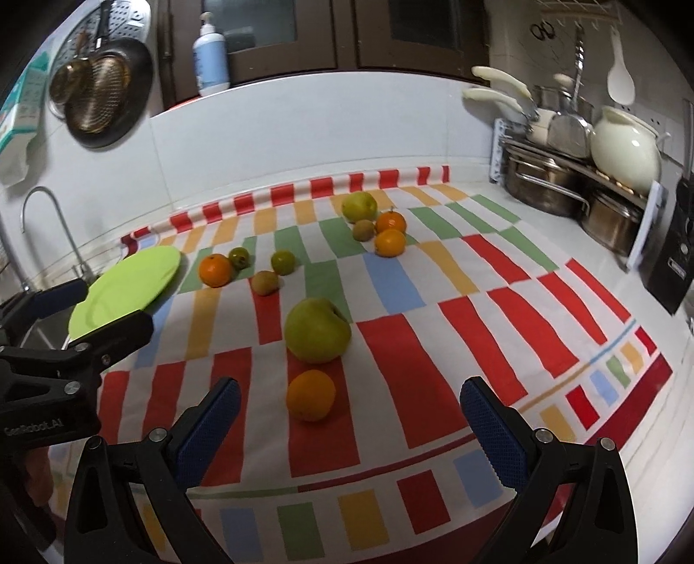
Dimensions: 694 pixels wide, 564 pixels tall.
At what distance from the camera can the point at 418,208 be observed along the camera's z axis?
1.386ft

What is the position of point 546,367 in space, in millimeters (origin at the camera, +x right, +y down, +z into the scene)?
(165, 58, 176)

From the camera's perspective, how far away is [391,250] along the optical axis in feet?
0.985

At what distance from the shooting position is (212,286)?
0.286 metres

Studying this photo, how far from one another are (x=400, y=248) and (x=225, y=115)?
15.37 inches

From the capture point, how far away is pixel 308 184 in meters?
0.461

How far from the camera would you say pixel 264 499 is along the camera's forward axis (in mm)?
123

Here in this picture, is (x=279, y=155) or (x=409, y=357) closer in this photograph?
(x=409, y=357)

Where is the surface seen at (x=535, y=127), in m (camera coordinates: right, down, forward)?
(0.380, -0.352, 0.365)

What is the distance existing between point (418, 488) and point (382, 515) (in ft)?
0.089

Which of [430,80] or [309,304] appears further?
[430,80]

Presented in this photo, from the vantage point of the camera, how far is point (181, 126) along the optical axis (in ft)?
1.101

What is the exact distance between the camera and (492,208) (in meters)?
0.391

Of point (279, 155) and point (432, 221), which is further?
point (279, 155)

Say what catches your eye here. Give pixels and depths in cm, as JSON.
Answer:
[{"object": "big green apple", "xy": [318, 331], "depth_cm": 18.0}, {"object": "small kiwi", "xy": [363, 230], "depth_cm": 33.3}, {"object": "yellow-green apple", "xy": [359, 206], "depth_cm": 35.9}, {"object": "rack", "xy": [564, 191], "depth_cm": 35.2}, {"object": "tangerine", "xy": [215, 270], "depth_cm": 27.7}, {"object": "dark green fruit", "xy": [239, 257], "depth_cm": 30.3}]

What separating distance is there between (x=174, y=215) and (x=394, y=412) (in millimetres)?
507

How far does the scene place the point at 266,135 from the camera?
15.86 inches

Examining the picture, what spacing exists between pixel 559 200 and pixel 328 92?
49.6 centimetres
